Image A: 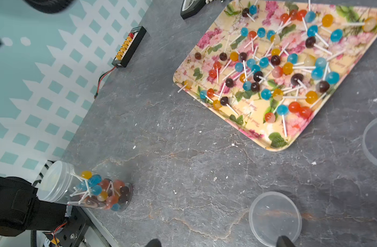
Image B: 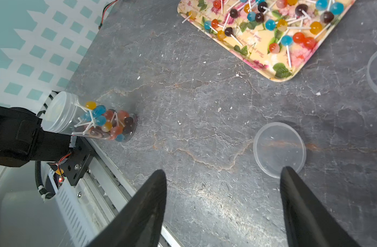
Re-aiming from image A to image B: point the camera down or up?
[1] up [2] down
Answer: [2]
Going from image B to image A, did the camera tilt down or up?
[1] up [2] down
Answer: [1]
